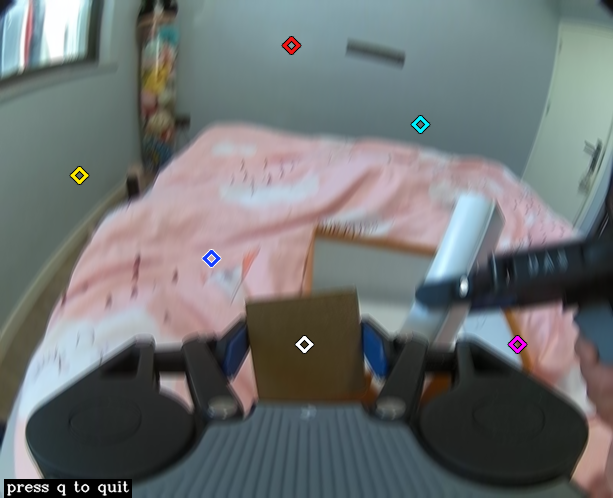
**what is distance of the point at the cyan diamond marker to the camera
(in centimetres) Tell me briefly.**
Depth: 175.9cm.

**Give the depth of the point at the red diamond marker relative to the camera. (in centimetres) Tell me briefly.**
That's 140.9cm.

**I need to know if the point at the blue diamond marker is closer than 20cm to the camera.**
No

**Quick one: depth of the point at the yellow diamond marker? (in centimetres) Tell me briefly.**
Estimated at 105.7cm.

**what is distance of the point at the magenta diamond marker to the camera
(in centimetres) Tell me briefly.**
Looks like 29.6cm.

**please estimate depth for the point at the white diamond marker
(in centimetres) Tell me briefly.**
Depth: 12.6cm.

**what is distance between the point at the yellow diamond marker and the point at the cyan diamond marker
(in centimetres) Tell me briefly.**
It's about 214.2cm.

